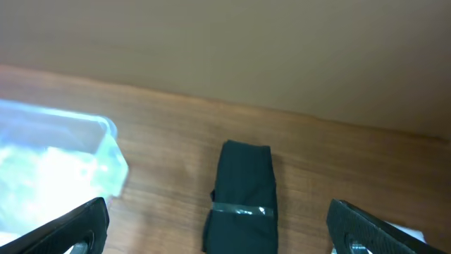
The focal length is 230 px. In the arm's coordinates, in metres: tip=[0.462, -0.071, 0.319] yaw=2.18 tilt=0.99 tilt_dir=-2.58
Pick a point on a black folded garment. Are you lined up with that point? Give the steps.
Black folded garment: at (242, 197)
Where the gripper would land if lowered straight down: (207, 253)
Gap right in the picture ≈ 0.052 m
Gap up in the picture ≈ 0.078 m
Picture right, in the arm's axes = (cos(yaw), sin(yaw)) = (cos(2.18), sin(2.18)) = (-0.572, 0.820)
Picture up, in the arm's axes = (-sin(yaw), cos(yaw)) = (-0.820, -0.572)
Move = gap right * picture right + gap up * picture up = 0.052 * (-0.572, 0.820) + 0.078 * (-0.820, -0.572) = (-0.094, -0.002) m
Goal = tip + move = (0.462, -0.071) + (-0.094, -0.002) = (0.368, -0.073) m
Length of the move = sqrt((-0.094)^2 + (-0.002)^2) = 0.094 m
Lined up (within 0.02 m)? 0.094 >= 0.02, so no
